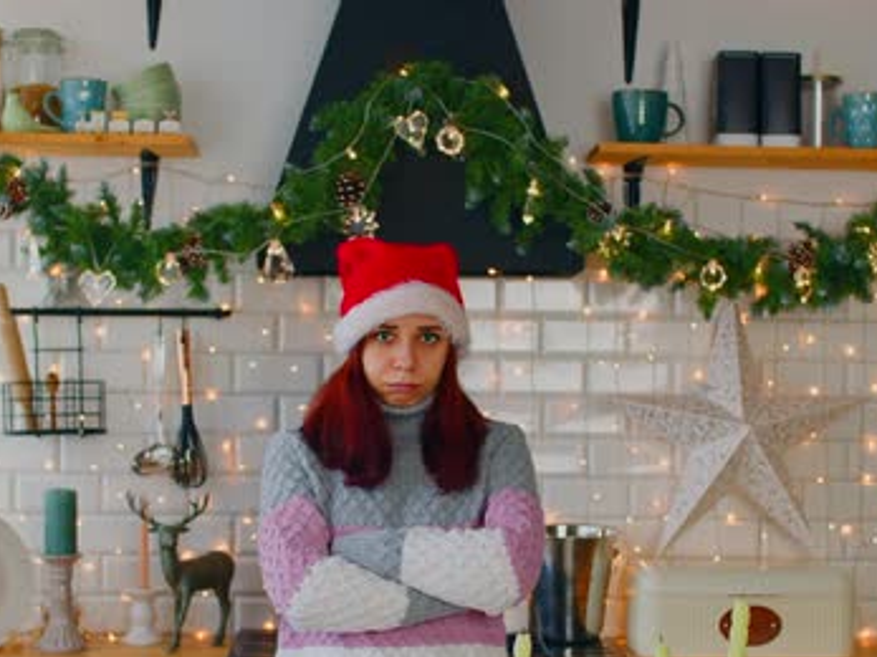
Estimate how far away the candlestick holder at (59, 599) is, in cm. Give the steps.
Endpoints: (61, 555), (60, 654)
Physical span ~ 21.4 cm
Apparent span = sqrt((61 - 60)**2 + (654 - 555)**2) = 99 px
Focal length ~ 1620 px
Depth = focal length * physical span / apparent span = 1620 * 21.4 / 99 = 350.2 cm
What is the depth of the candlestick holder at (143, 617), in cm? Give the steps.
Endpoints: (141, 589), (141, 647)
Physical span ~ 13.0 cm
Apparent span = 647 - 589 = 58 px
Depth = focal length * physical span / apparent span = 1620 * 13.0 / 58 = 363.1 cm
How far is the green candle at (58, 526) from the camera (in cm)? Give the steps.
Endpoints: (60, 487), (60, 557)
Physical span ~ 15.1 cm
Apparent span = 557 - 487 = 70 px
Depth = focal length * physical span / apparent span = 1620 * 15.1 / 70 = 349.5 cm
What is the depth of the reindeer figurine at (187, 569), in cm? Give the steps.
Endpoints: (131, 493), (177, 648)
Physical span ~ 35.3 cm
Apparent span = sqrt((177 - 131)**2 + (648 - 493)**2) = 162 px
Depth = focal length * physical span / apparent span = 1620 * 35.3 / 162 = 353.0 cm
